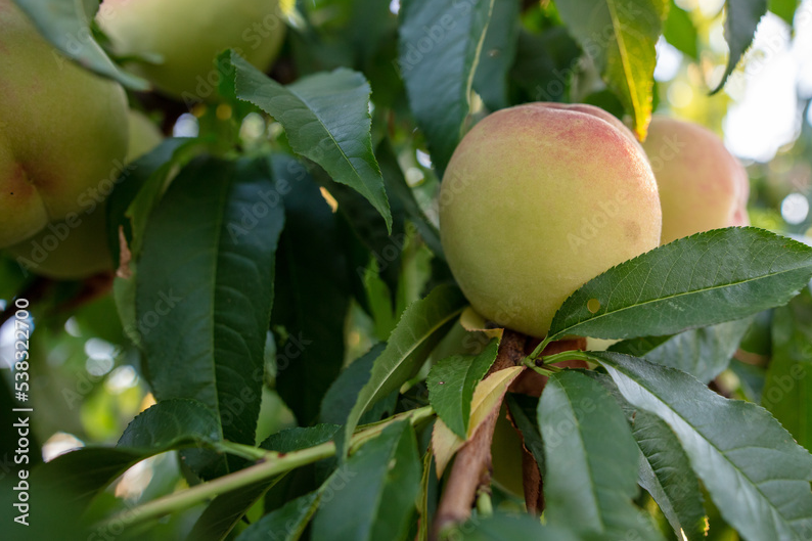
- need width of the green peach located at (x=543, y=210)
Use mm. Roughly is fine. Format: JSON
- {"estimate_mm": 70}
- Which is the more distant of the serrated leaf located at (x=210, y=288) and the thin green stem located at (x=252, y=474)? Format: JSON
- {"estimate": "serrated leaf"}
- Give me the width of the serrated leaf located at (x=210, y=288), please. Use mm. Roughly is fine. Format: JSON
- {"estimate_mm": 47}
